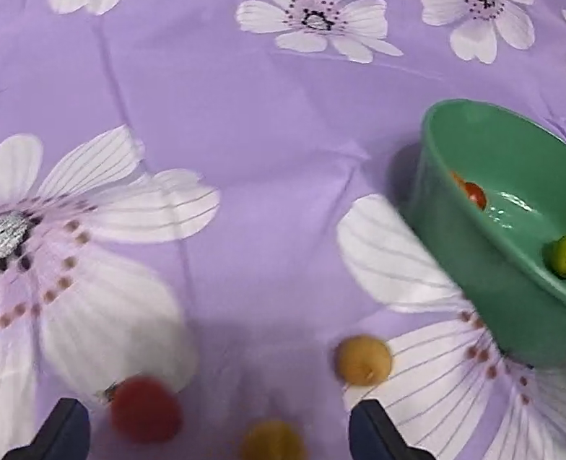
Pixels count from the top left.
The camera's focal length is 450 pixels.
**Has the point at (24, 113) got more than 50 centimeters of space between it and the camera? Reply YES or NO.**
NO.

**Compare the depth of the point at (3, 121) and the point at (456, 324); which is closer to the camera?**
point at (456, 324)

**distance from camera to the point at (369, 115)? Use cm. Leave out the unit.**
39.0

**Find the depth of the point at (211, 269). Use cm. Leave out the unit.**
22.4

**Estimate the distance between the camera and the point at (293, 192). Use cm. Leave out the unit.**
25.8

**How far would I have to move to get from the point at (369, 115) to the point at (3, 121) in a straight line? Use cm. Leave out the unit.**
31.1

